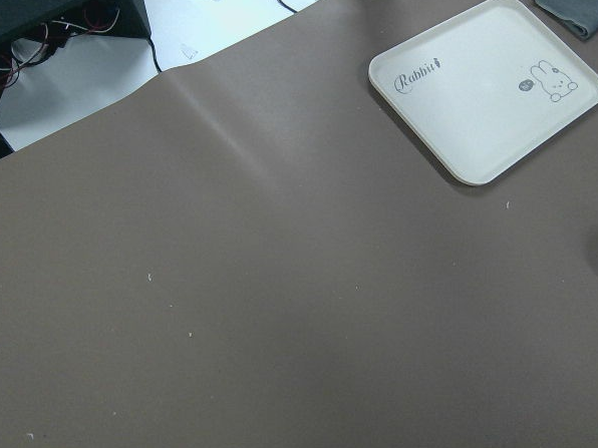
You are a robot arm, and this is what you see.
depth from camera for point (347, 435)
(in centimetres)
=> 44.0 cm
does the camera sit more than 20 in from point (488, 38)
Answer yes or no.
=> Yes
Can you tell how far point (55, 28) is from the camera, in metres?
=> 0.668 m
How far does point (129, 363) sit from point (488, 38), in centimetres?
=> 63.7 cm
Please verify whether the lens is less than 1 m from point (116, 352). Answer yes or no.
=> Yes
